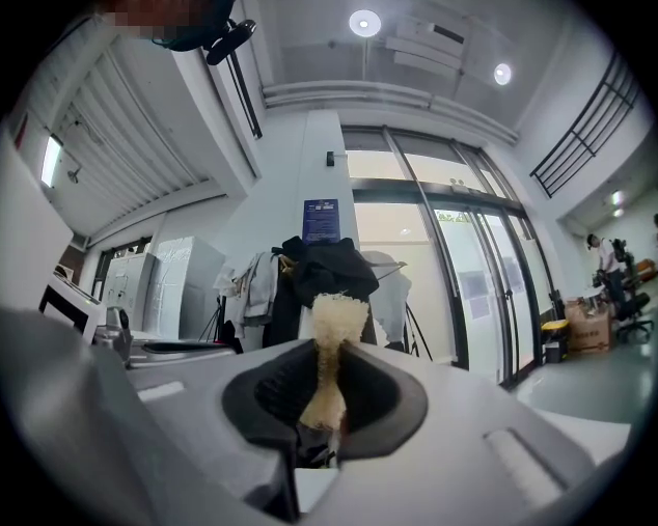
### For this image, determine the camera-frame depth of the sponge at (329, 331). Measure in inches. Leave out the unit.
3.7

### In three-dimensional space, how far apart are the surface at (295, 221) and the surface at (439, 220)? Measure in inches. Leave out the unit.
67.8

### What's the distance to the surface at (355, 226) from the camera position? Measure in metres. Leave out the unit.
1.227

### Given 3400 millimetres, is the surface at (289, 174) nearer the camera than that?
Yes.

